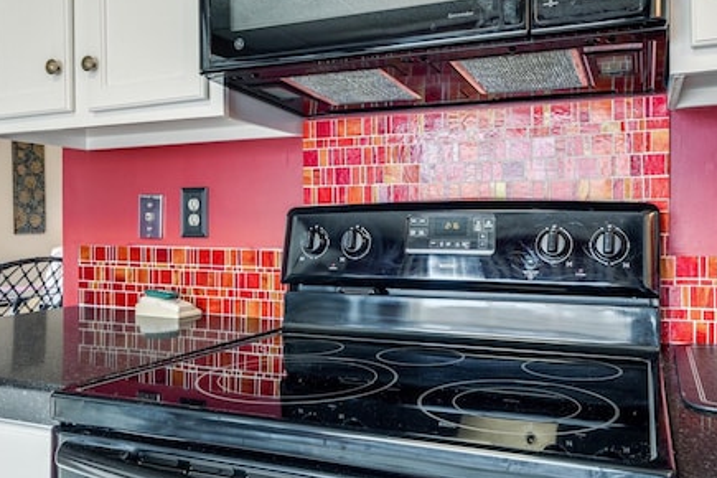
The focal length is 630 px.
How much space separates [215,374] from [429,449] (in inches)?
18.2

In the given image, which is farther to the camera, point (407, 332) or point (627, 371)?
point (407, 332)

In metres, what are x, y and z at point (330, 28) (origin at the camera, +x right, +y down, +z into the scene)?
(-0.05, -0.36, 1.07)

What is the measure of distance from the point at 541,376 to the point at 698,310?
417 mm

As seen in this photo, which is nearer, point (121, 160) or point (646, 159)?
point (646, 159)

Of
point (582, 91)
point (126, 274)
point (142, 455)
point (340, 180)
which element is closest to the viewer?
point (142, 455)

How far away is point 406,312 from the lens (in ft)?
4.23

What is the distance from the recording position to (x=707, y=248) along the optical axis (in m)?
1.16

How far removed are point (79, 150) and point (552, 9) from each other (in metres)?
1.47

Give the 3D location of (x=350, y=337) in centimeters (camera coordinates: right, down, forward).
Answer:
(-1, 20, 132)

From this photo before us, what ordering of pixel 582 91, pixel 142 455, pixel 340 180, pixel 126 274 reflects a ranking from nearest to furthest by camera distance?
pixel 142 455 → pixel 582 91 → pixel 340 180 → pixel 126 274

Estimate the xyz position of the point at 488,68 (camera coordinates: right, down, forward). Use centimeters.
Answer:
(23, -30, 110)

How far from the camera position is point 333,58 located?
3.58ft

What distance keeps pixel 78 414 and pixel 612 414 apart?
0.74 metres

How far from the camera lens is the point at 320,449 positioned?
0.74 metres

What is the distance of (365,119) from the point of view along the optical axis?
4.80ft

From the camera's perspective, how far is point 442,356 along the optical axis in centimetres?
113

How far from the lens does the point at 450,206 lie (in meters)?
1.27

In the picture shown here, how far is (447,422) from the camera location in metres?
0.75

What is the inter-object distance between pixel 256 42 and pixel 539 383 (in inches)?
30.0

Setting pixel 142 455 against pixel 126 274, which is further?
pixel 126 274

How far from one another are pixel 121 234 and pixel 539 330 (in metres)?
1.22

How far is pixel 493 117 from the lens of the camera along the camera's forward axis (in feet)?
4.33
